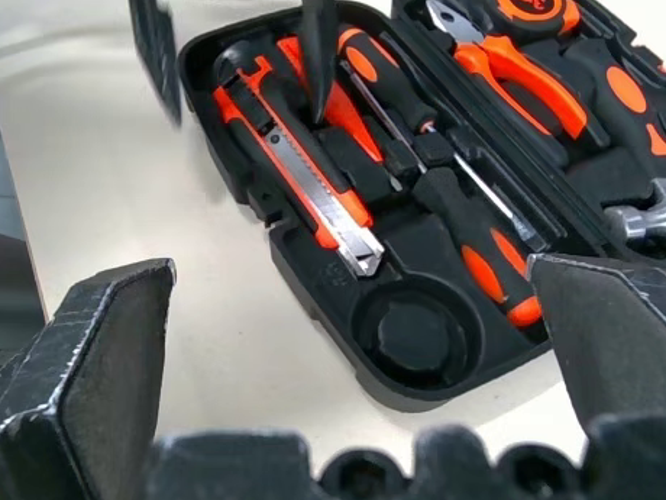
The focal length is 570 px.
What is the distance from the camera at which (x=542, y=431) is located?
0.256m

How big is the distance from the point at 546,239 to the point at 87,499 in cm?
26.8

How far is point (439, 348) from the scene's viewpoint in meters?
0.257

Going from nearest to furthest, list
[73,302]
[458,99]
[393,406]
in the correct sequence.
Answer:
[73,302], [393,406], [458,99]

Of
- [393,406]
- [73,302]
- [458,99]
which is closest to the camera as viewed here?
[73,302]

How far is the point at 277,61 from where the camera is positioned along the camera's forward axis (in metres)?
0.342

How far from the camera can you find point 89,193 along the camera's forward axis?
29.8 cm

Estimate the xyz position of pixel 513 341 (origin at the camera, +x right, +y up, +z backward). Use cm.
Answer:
(8.1, -4.1, -26.0)

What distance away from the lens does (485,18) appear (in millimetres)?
382

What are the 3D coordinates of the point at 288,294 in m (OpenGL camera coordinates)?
(-0.021, -0.022, -0.279)

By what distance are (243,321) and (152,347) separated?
0.600ft

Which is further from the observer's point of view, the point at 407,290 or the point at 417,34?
the point at 417,34

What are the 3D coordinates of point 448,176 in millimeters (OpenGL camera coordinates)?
(60, 39, -306)

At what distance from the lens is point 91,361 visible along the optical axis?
0.063 meters

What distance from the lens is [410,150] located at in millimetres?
313

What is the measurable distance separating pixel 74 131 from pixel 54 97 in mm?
30

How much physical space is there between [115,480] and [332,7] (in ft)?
0.922

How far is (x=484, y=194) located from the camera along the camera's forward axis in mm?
306

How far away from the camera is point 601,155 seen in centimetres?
32.5

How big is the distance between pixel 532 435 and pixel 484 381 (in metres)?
0.036

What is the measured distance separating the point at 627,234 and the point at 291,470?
0.959ft

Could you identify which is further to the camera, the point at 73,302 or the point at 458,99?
the point at 458,99
